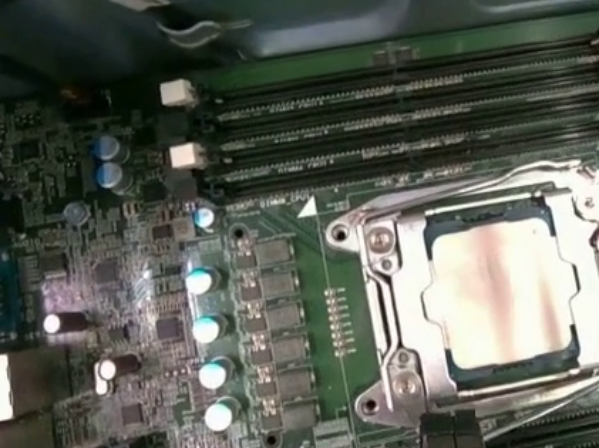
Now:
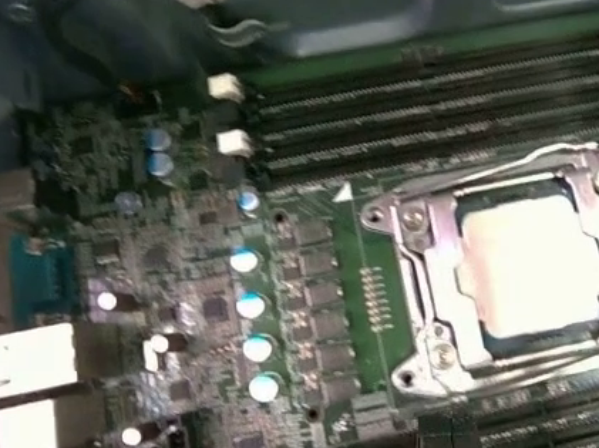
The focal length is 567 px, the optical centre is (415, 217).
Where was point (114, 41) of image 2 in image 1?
[52, 44]
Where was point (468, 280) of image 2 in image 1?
[436, 306]
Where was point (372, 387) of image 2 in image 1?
[333, 414]
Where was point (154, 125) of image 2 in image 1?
[104, 129]
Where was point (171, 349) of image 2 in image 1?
[121, 373]
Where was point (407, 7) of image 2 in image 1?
[379, 6]
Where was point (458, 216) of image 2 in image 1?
[428, 238]
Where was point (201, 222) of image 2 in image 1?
[155, 236]
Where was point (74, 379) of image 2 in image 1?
[10, 415]
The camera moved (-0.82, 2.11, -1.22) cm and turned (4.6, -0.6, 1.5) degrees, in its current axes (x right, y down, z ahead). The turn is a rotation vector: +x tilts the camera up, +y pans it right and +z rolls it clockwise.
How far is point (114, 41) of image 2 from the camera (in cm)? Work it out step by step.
Same point in image 1: (52, 44)
Lens distortion: small
Without the rotation = (52, 44) rotated by (-4.6, 0.6, -1.5) degrees = (64, 103)
Disparity in y = 103 - 41 = 62 px
Pixels from centre = 103 - 217 = -114 px
Depth = (focal length * move down - pixels from centre * move ahead) / disparity = (567 * 2.11 - (-114) * (-1.22)) / 62 = (1196.37 - 139.08) / 62 = 1057.29 / 62 = 17.1 cm
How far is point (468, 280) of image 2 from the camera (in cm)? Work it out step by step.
Same point in image 1: (436, 306)
Lens distortion: small
Without the rotation = (436, 306) rotated by (-4.6, 0.6, -1.5) degrees = (445, 353)
Disparity in y = 353 - 280 = 73 px
Pixels from centre = 353 - 217 = 136 px
Depth = (focal length * move down - pixels from centre * move ahead) / disparity = (567 * 2.11 - 136 * (-1.22)) / 73 = (1196.37 - (-165.92)) / 73 = 1362.29 / 73 = 18.7 cm
